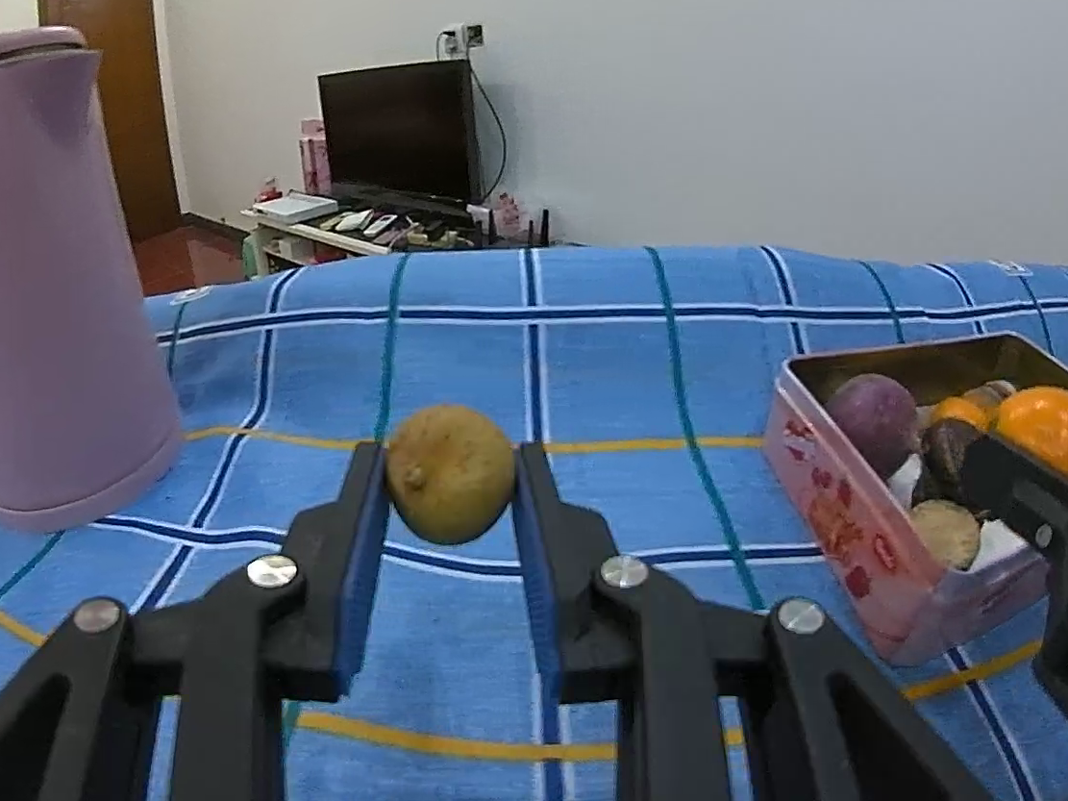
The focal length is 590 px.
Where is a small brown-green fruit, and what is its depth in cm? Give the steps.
Position in the image: (450, 474)
Opposite edges: (449, 404), (449, 545)
Apparent span = 545 - 404 = 141 px
True span ≈ 2.7 cm
Depth = focal length × true span / apparent span = 590 × 2.7 / 141 = 11.3 cm
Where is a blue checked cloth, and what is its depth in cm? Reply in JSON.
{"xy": [563, 349], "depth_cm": 31.6}
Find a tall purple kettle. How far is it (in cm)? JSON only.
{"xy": [15, 291], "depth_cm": 20.4}
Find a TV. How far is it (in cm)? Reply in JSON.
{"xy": [400, 133], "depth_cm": 188.7}
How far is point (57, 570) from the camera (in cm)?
20.4
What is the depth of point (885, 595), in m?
0.146
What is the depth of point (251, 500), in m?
0.249
